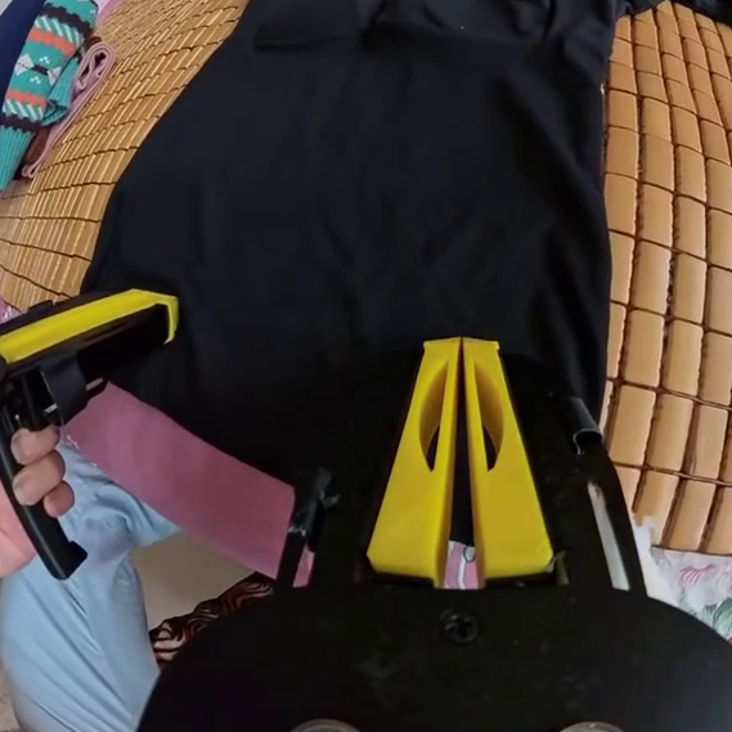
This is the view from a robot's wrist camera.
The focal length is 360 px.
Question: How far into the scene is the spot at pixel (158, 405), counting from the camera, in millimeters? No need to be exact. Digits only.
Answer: 210

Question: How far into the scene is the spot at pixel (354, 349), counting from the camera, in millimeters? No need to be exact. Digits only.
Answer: 172

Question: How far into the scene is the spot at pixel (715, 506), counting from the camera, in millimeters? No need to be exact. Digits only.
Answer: 107

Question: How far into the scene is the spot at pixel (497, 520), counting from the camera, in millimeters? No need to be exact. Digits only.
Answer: 62

